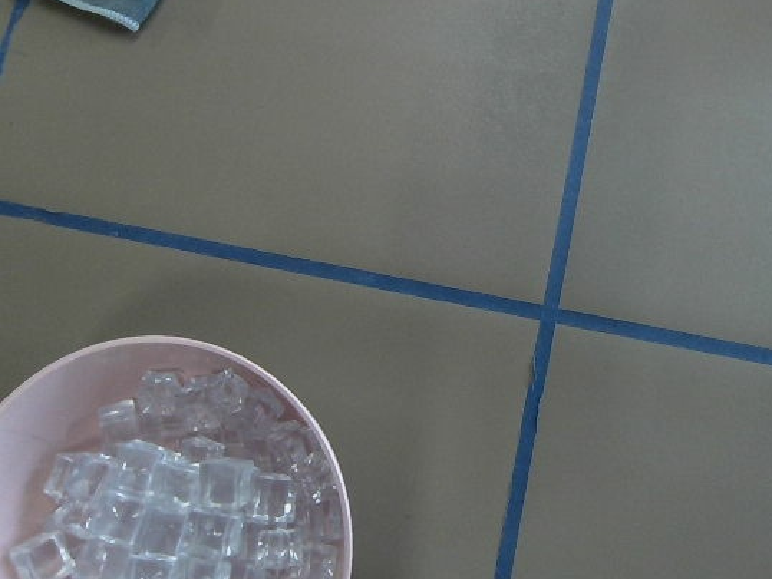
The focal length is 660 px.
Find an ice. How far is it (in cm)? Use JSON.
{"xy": [43, 561], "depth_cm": 35.4}
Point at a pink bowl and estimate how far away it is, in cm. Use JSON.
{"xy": [49, 413], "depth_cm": 35.4}
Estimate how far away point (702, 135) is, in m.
0.449
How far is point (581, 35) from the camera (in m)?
0.462
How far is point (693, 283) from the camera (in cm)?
43.2
